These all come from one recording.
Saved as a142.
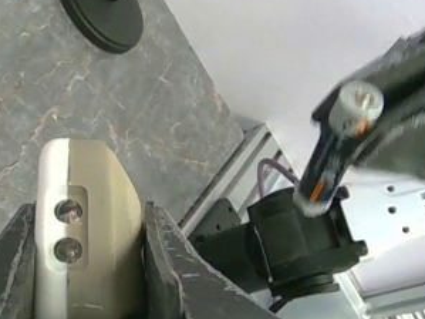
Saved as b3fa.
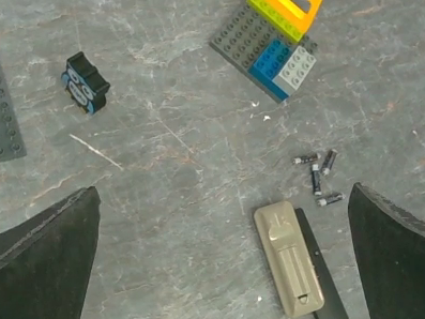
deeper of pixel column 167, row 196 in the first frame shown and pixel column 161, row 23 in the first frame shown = pixel column 161, row 23 in the first frame shown
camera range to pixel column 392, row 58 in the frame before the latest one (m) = 0.161
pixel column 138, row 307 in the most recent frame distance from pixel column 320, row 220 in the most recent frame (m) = 0.259
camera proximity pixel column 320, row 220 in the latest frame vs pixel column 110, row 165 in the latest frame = pixel column 110, row 165 in the latest frame
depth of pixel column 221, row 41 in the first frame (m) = 0.830
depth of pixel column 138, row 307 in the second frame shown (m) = 0.493
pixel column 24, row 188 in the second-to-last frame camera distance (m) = 0.452
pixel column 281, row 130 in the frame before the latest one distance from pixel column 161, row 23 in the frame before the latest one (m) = 0.234
